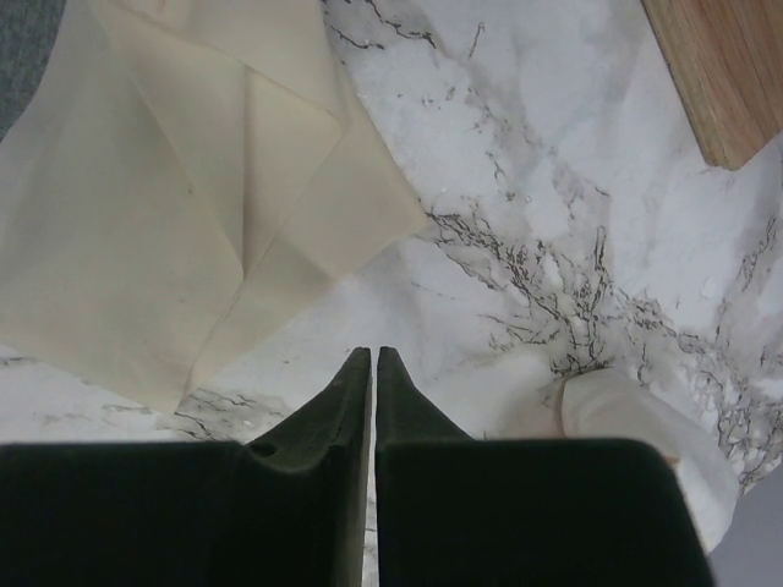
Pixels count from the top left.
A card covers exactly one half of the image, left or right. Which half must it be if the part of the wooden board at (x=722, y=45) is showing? left
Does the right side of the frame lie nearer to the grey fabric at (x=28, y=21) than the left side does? no
